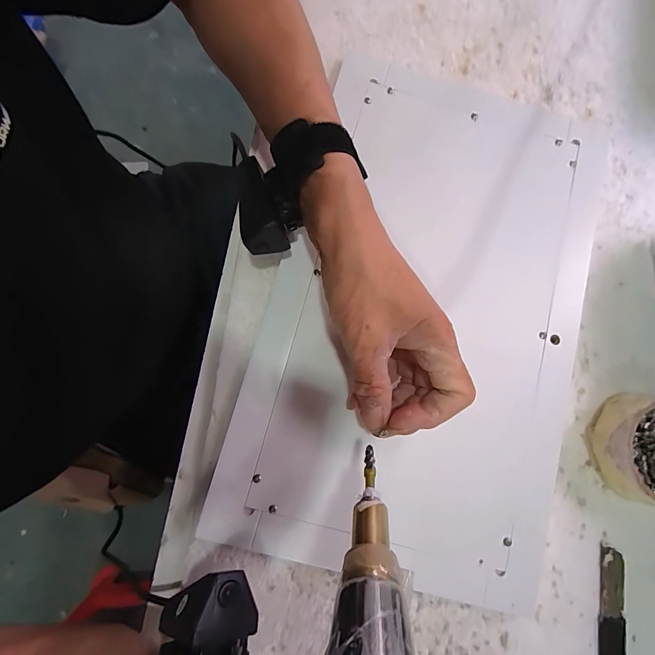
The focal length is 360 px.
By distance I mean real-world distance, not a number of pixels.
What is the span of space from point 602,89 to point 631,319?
24.0 cm

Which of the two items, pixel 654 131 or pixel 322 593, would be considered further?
pixel 654 131

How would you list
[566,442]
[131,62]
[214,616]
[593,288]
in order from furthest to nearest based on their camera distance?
1. [131,62]
2. [593,288]
3. [566,442]
4. [214,616]

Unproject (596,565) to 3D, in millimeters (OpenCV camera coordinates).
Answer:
(215, 191, 270)

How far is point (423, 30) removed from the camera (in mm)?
366

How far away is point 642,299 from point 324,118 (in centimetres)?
31.9

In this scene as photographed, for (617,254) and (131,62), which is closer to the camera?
(617,254)

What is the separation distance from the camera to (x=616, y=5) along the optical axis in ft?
1.24

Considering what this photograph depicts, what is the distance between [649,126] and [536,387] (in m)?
0.29

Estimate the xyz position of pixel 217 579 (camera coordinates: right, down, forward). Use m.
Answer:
(-0.055, 0.129, 0.184)

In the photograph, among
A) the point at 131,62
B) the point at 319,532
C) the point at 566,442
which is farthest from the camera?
the point at 131,62

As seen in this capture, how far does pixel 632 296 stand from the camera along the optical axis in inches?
12.55

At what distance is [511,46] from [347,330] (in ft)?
1.19

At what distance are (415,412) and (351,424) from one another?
7.1 cm

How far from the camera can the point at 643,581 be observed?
0.27 meters

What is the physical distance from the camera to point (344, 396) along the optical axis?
10.94 inches

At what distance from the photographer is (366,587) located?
133 millimetres

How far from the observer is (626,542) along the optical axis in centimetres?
27.1

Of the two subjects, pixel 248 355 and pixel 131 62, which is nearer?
pixel 248 355

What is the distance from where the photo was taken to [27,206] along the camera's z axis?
36.4 centimetres

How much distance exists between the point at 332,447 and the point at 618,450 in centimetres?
21.5

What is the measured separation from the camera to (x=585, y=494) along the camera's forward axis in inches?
11.10

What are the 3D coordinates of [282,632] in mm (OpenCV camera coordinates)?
(-32, 222, 257)
